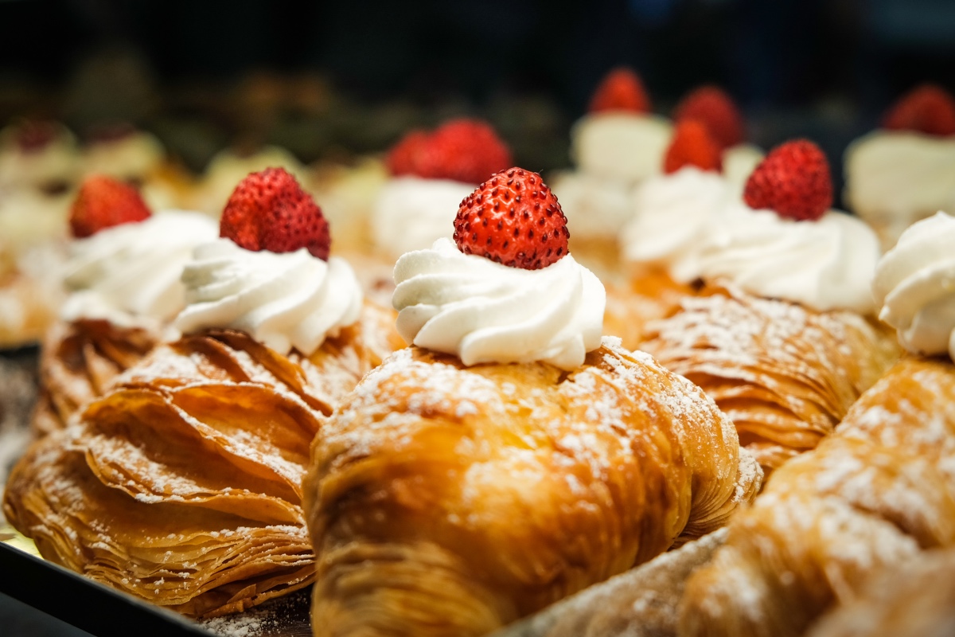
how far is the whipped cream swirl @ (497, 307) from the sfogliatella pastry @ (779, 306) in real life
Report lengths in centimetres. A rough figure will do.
11 cm.
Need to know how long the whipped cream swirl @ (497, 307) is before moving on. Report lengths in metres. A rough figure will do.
0.05 m.
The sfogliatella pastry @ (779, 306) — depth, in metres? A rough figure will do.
0.43 m.
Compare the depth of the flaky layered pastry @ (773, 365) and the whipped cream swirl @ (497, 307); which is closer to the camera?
The whipped cream swirl.
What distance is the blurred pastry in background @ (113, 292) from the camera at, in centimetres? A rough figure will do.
48 cm.
